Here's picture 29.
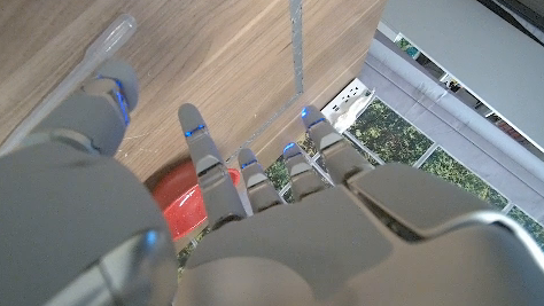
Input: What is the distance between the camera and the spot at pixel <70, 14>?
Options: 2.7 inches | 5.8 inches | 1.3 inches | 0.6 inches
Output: 5.8 inches
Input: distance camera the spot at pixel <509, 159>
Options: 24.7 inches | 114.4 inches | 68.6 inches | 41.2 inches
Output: 24.7 inches
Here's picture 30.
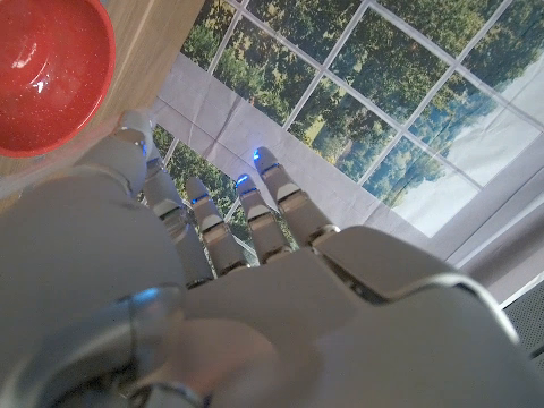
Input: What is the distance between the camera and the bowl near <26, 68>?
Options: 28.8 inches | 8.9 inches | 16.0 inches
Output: 8.9 inches
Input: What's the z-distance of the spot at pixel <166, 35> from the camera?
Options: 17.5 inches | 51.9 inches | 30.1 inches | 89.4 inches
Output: 17.5 inches
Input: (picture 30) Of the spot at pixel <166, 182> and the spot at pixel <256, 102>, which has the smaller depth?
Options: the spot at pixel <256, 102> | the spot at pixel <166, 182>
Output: the spot at pixel <166, 182>
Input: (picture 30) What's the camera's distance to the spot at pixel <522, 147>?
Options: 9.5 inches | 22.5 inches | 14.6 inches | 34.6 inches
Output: 22.5 inches
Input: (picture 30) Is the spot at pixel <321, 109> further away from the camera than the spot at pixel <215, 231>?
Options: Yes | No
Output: Yes
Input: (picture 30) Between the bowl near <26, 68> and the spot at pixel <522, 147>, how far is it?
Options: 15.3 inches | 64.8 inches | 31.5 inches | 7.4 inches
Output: 31.5 inches
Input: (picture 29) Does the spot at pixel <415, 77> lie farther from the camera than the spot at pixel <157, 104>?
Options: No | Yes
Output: Yes
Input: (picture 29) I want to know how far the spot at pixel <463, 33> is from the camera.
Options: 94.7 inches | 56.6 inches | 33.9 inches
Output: 56.6 inches
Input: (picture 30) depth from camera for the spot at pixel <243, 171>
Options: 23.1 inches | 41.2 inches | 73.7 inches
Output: 23.1 inches
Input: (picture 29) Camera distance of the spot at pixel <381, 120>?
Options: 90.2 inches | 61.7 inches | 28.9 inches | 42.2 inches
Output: 28.9 inches
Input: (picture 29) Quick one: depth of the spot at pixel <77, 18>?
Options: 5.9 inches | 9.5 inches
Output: 5.9 inches
